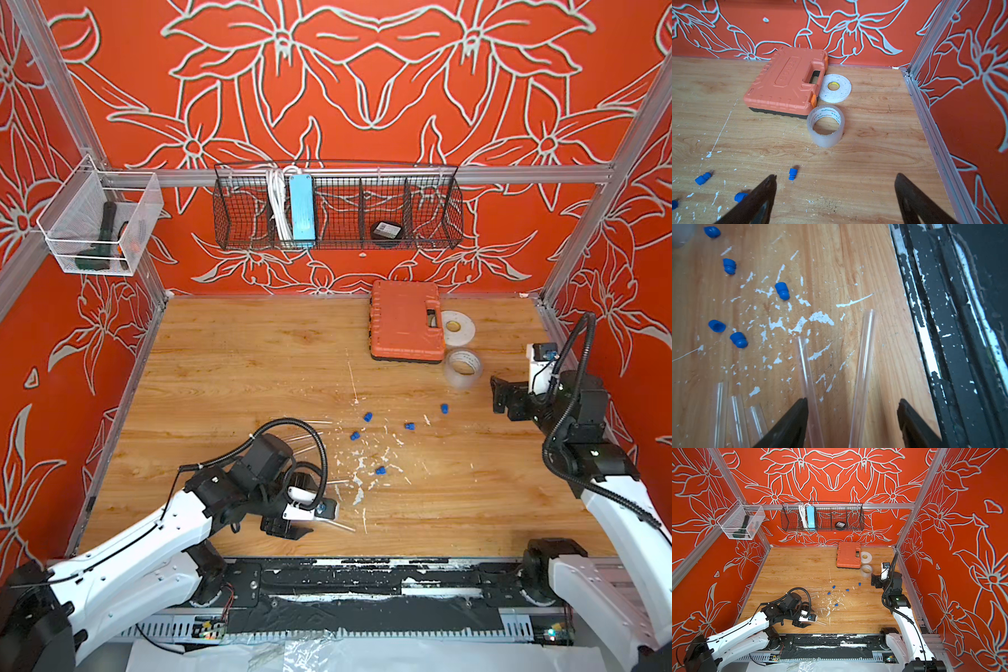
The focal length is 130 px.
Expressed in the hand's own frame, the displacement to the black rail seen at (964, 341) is 116 millimetres right, 21 millimetres up and 53 millimetres forward.
